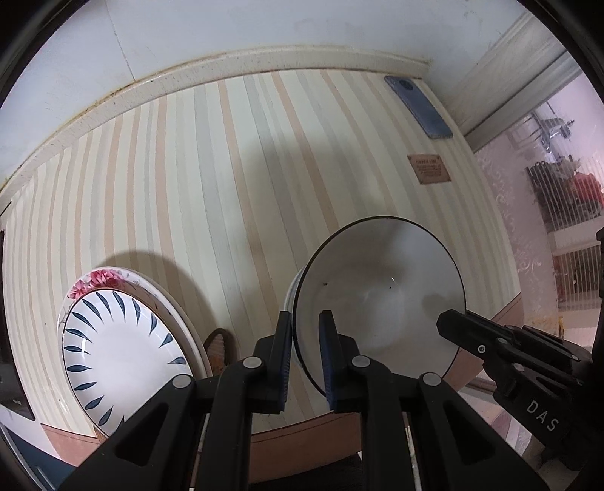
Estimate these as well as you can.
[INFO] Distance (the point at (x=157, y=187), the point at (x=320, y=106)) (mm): 245
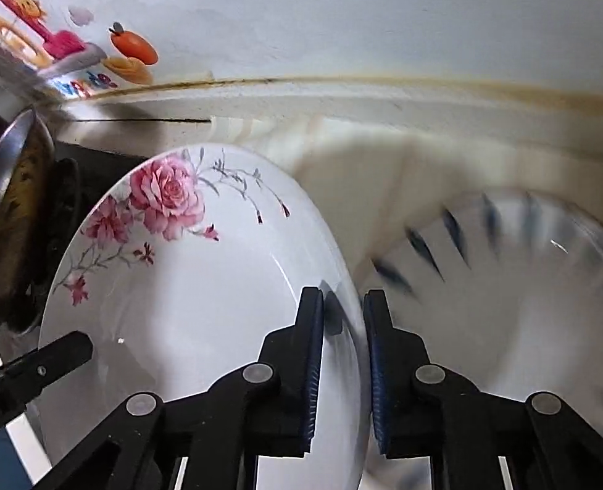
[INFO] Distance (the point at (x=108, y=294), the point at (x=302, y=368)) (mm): 171
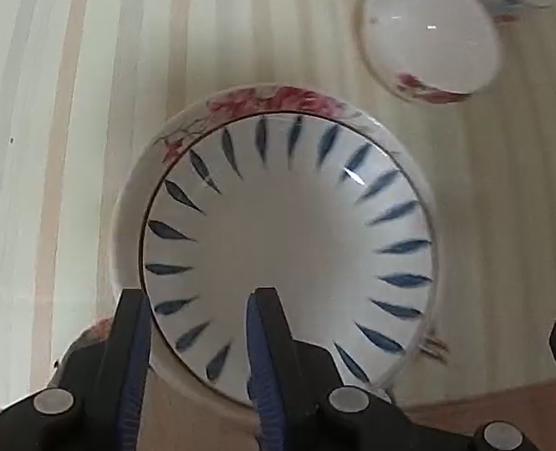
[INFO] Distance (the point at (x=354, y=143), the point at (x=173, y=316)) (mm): 156
